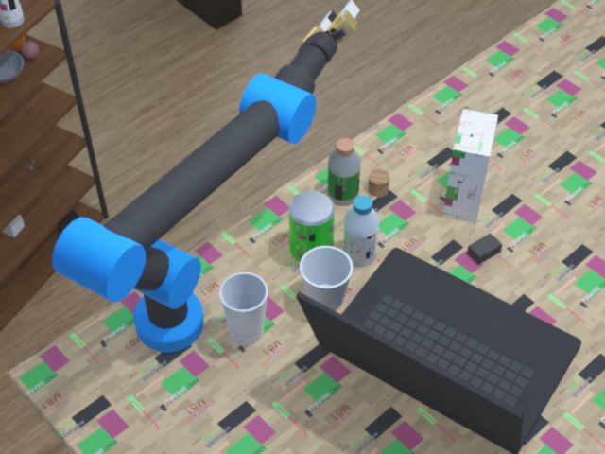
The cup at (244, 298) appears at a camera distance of 1.61m.
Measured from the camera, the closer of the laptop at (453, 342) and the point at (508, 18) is the laptop at (453, 342).
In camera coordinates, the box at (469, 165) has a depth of 1.67m.
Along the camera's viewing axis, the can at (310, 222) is 1.64m out.
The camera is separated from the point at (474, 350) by 1.60m.
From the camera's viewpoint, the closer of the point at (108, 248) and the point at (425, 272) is the point at (108, 248).
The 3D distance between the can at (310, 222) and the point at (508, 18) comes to 2.13m.
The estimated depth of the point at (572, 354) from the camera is 1.59m.
